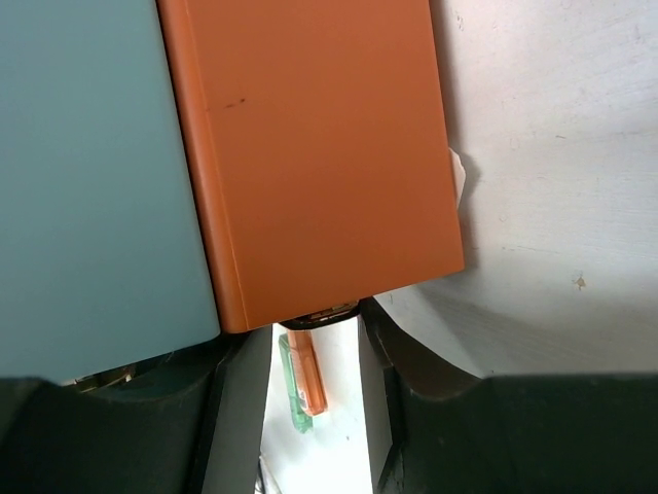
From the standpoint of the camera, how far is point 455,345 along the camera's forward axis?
0.141 m

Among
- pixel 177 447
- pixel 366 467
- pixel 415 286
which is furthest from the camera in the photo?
pixel 366 467

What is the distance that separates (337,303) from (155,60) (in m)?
0.069

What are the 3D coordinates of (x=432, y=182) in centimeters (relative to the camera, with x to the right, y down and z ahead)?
(2.8, -1.9, 11.2)

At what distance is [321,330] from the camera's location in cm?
26.8

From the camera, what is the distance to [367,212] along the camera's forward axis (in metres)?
0.105

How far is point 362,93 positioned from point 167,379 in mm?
79

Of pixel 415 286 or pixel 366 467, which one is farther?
pixel 366 467

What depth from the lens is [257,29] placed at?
3.57 inches

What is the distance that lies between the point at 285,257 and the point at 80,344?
46 mm

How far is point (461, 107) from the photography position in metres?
0.118

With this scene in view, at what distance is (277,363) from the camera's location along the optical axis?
0.413 m

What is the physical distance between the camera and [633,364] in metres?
0.086

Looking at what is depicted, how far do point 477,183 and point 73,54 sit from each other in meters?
0.103

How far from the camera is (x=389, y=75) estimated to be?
10.5 centimetres

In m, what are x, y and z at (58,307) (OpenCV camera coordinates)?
(-0.055, 0.011, 0.081)

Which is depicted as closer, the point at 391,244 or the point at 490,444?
the point at 490,444

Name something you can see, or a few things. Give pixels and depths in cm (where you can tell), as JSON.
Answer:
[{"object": "teal box", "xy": [94, 175], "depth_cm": 8.2}, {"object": "green pen", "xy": [299, 422], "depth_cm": 33.1}, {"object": "small knob", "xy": [320, 318]}, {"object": "white desk", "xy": [555, 206], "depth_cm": 9.6}, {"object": "orange pen", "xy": [306, 376], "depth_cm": 28.3}, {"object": "flat orange panel", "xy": [320, 154], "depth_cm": 9.8}]
